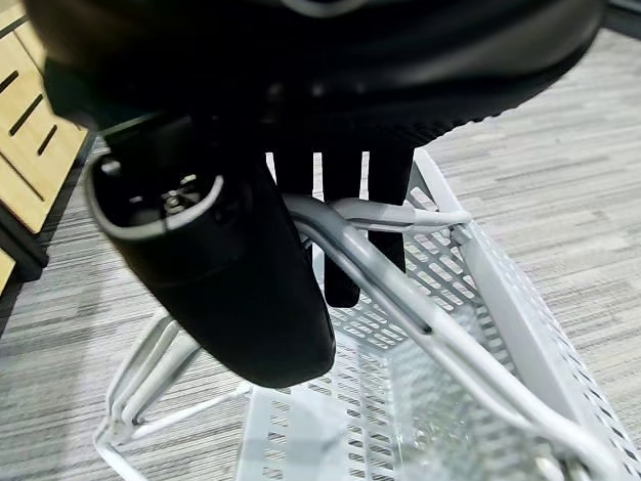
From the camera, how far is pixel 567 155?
1.139m

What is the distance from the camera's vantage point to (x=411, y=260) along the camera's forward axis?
0.888 ft

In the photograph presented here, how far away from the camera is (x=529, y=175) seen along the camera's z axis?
106.8 cm

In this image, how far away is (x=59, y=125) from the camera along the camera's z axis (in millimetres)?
1092

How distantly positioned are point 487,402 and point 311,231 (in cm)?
9.0

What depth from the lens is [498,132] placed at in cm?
129.6

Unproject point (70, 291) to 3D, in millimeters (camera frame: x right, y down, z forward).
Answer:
(-708, 144, 864)

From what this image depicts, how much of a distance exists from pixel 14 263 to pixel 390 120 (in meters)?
1.069

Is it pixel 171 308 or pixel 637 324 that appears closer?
pixel 171 308

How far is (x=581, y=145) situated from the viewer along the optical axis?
1.175 meters

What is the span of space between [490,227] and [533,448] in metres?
0.889

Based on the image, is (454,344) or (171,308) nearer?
(171,308)

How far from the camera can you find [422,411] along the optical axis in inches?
12.42

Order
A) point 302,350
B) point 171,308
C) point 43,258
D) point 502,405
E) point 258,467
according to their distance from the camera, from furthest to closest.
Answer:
point 43,258 > point 258,467 > point 502,405 > point 302,350 > point 171,308

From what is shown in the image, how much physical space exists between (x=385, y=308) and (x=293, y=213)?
0.145ft

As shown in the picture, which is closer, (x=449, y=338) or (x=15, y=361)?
(x=449, y=338)

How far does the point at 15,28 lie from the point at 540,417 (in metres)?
1.535

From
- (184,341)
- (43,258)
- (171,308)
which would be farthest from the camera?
(43,258)

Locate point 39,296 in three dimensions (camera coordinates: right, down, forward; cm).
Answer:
(-79.1, 15.7, 85.6)

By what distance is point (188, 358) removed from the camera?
0.143 meters

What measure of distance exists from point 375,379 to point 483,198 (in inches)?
33.35

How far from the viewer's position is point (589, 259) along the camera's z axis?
31.40 inches

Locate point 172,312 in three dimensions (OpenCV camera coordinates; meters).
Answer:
(-0.031, 0.015, 0.064)
